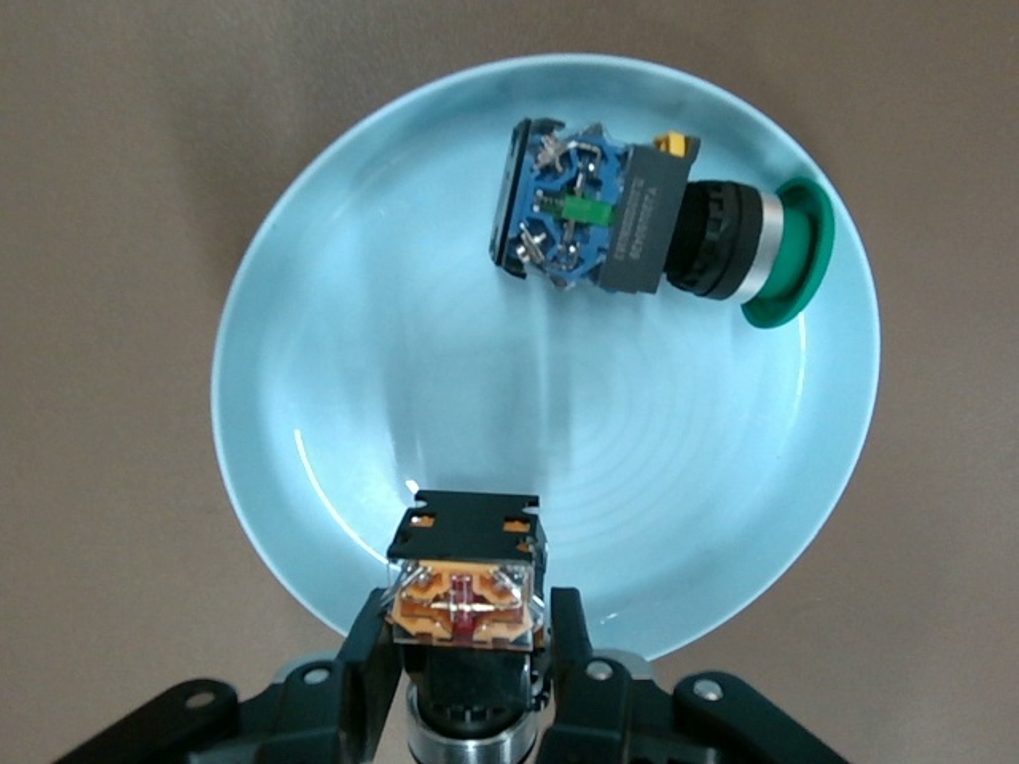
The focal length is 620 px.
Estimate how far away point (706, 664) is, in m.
0.240
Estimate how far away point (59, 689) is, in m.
0.203
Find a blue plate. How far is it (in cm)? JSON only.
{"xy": [685, 438], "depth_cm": 19.8}
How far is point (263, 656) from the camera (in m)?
0.210
